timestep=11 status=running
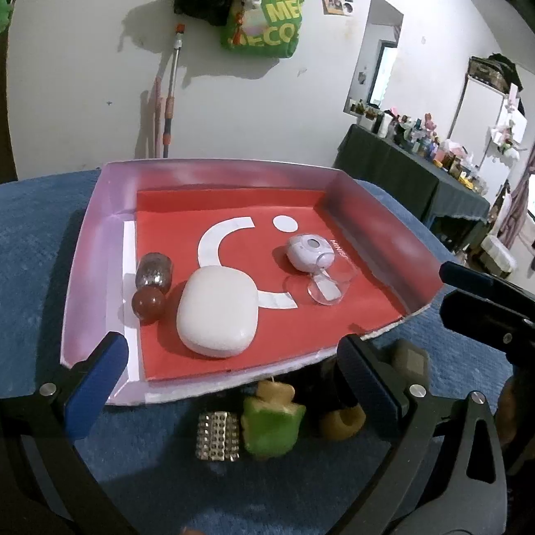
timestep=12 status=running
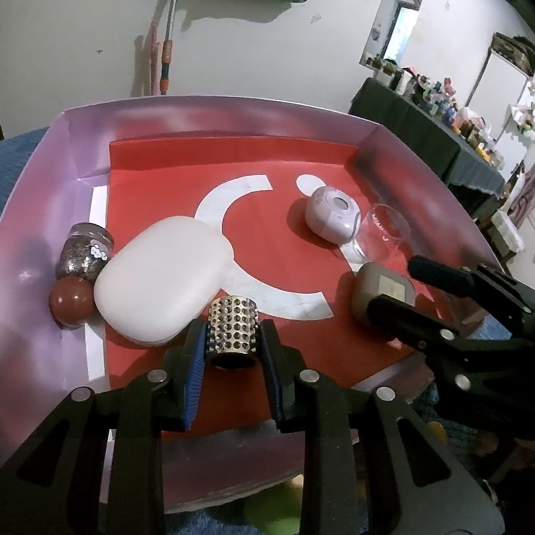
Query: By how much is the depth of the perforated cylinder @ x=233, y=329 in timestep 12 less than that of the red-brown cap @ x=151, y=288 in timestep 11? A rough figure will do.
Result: 7 cm
